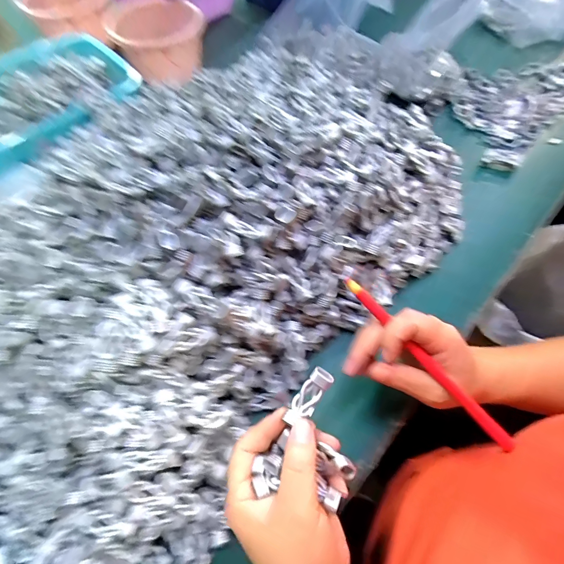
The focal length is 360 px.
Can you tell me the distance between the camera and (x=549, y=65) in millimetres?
546

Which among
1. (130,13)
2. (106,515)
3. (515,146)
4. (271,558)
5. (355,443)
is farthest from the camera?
(130,13)

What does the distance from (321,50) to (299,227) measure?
1.389 ft

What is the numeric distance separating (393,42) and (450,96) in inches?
4.58

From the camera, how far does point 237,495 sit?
23.2cm

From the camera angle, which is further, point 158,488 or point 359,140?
point 359,140

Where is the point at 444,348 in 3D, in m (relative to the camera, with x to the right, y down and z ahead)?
(0.124, 0.051, 0.272)

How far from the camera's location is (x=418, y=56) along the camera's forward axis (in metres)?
0.53

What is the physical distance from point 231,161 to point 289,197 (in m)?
0.07

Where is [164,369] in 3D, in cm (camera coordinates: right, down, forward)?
(-9.3, 6.9, 28.2)

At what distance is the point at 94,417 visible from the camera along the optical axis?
26.6 centimetres

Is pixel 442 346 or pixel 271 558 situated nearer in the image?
pixel 271 558

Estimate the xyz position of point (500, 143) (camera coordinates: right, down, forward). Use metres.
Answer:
(0.306, -0.194, 0.498)

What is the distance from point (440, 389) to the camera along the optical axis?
27.2cm

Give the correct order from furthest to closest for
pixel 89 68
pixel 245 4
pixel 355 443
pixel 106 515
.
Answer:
pixel 245 4, pixel 89 68, pixel 355 443, pixel 106 515

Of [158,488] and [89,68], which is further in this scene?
[89,68]

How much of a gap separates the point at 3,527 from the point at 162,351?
0.21 m

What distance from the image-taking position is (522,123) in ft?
1.64

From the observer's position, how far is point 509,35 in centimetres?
56.8

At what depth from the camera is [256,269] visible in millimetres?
318

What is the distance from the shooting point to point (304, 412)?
0.25 m

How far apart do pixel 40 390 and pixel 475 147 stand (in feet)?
1.91

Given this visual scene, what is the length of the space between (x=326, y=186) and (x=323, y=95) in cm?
13.4
